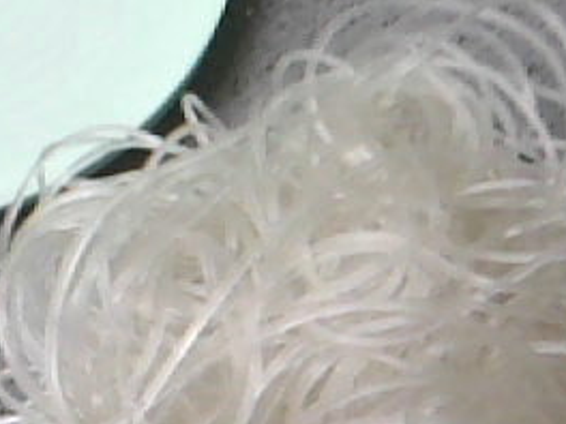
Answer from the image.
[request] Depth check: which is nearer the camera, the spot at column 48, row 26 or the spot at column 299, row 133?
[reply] the spot at column 299, row 133
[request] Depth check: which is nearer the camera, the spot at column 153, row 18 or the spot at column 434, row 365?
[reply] the spot at column 434, row 365
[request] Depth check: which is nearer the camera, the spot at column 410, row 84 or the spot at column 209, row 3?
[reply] the spot at column 410, row 84
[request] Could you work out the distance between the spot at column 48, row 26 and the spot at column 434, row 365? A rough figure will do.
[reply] 21cm
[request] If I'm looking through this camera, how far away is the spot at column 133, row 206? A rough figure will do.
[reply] 21cm
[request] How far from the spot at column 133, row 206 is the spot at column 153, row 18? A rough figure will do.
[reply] 13cm
